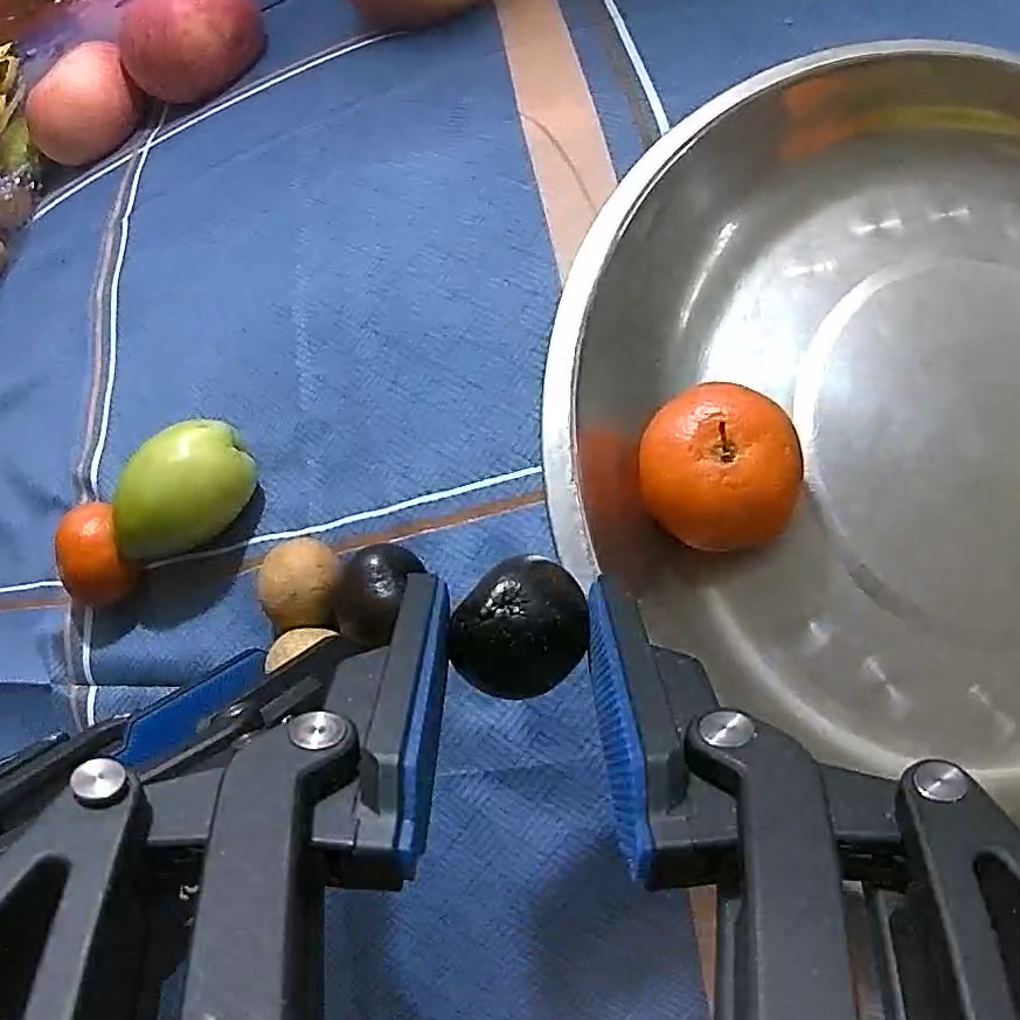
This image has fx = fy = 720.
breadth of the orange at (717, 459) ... 0.04 metres
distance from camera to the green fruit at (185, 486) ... 0.20 metres
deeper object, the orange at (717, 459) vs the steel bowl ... The steel bowl
